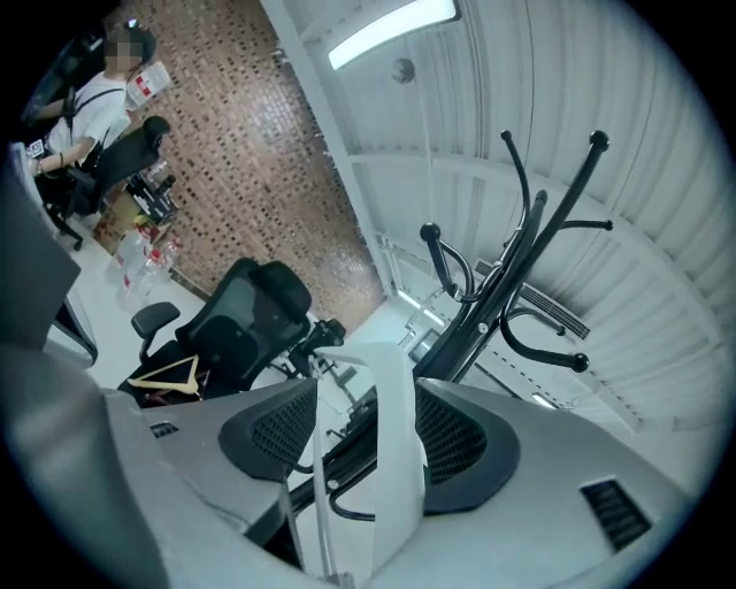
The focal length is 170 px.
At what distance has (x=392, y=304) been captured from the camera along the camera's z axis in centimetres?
629.2

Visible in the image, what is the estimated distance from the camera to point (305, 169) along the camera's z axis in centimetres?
249.0

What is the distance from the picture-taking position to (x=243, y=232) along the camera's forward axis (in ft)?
7.891

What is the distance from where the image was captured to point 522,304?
1.917 m

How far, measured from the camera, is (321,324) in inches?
136.52

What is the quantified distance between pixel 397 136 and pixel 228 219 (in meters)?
2.852

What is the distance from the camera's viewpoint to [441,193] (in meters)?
2.336

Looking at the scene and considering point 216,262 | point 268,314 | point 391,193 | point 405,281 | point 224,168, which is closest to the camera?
point 268,314

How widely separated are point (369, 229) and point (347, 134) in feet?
6.960

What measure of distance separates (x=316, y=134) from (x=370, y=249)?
2.843 meters

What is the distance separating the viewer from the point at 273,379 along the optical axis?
266.8 centimetres

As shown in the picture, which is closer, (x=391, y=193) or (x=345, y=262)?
(x=391, y=193)

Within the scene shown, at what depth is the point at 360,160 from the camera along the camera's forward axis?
2.675m

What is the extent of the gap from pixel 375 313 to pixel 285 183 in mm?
4924

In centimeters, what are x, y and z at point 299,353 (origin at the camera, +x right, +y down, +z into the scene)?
(-119.7, 113.6, 303.8)

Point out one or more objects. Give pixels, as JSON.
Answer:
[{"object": "white plastic clothes hanger", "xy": [393, 391]}]

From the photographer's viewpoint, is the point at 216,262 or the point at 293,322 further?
the point at 216,262

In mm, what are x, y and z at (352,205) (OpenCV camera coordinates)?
(-239, -1851, 3439)
